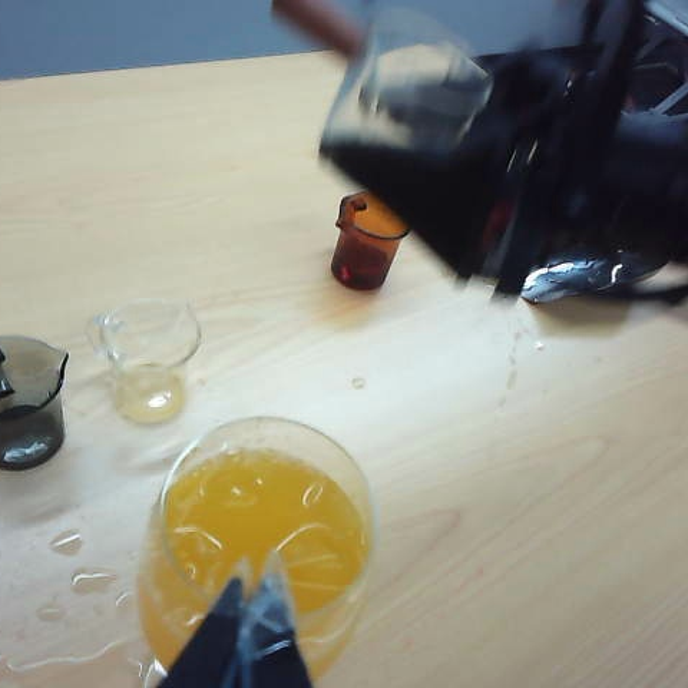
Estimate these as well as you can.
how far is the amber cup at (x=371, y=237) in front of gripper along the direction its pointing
424 mm
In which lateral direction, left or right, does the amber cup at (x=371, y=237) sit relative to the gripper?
right
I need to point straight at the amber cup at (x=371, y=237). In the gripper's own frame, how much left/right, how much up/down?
right: 52 mm and down: 93 mm
